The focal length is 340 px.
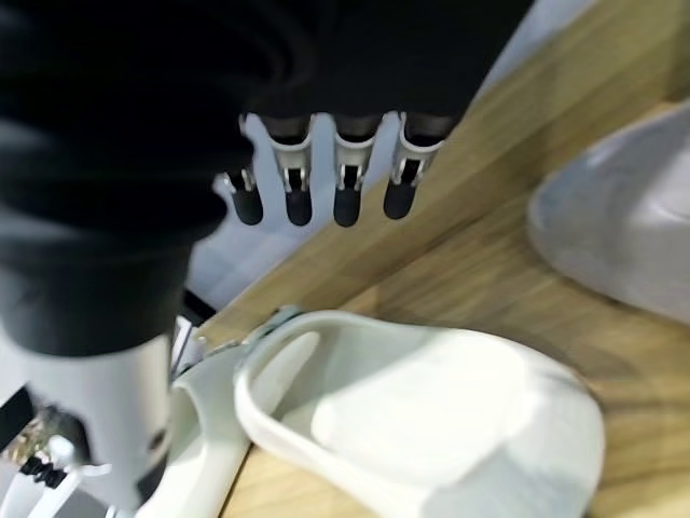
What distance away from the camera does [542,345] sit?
0.601ft

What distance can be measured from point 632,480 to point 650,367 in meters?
0.05

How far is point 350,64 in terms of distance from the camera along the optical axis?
2.43 inches

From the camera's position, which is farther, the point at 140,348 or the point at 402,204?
the point at 402,204

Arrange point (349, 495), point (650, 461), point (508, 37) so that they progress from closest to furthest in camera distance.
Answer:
point (508, 37) < point (650, 461) < point (349, 495)

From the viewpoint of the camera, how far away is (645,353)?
0.15 m

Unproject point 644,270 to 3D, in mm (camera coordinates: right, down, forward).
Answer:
(137, -2, 147)

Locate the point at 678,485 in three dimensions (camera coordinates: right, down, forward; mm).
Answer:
(122, 73, 115)

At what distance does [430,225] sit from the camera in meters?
0.32

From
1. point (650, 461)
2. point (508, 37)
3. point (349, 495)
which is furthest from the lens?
point (349, 495)

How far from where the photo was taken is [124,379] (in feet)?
0.22

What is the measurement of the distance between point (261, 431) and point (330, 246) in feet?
0.70

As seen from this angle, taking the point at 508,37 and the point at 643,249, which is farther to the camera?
the point at 643,249

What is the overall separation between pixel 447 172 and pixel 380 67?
0.807 ft

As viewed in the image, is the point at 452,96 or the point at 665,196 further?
the point at 665,196

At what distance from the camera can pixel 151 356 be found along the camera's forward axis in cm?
6.8

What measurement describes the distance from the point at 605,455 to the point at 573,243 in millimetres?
103

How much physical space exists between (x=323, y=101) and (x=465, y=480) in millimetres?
151

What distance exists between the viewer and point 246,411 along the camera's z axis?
0.649 feet

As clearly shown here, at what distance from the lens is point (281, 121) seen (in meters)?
0.11

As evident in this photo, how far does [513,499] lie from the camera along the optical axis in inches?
5.02

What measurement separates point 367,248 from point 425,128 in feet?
0.81

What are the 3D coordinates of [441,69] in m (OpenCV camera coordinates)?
(0.022, -0.040, 0.066)
